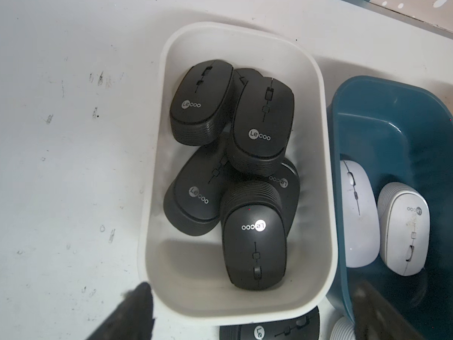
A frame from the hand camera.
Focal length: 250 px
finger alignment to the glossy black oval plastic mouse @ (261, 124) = Right: 10 millimeters and up: 0 millimeters.
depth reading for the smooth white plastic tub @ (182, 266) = 242 millimeters.
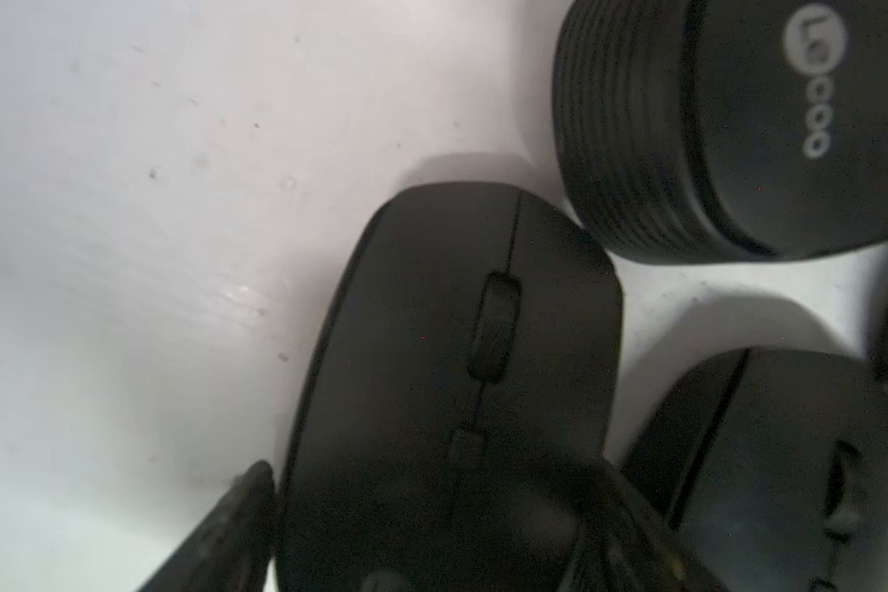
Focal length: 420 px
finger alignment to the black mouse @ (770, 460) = Right: 68 millimeters and up: 14 millimeters.
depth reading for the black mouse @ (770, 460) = 83 millimeters.
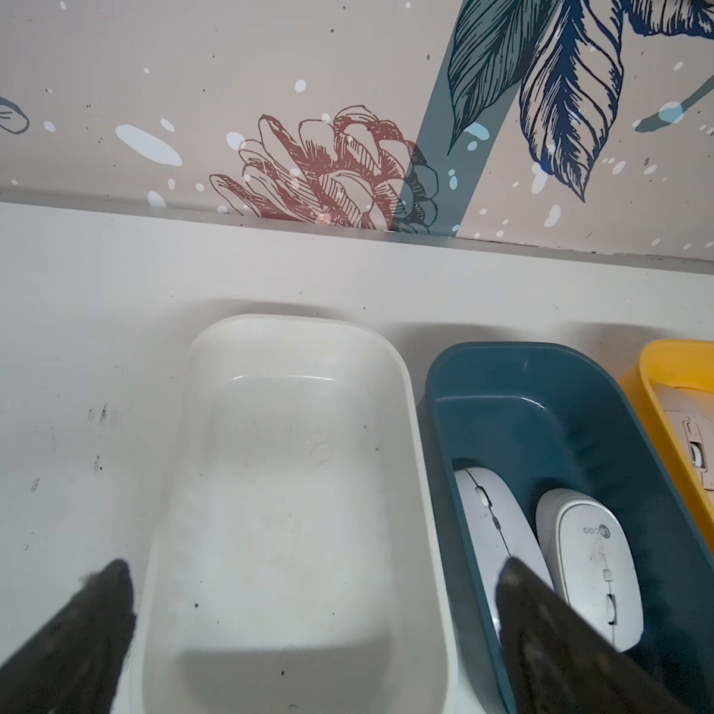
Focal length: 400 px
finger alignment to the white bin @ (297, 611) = Left: 10 millimeters and down: 173 millimeters.
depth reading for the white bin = 262 millimeters.
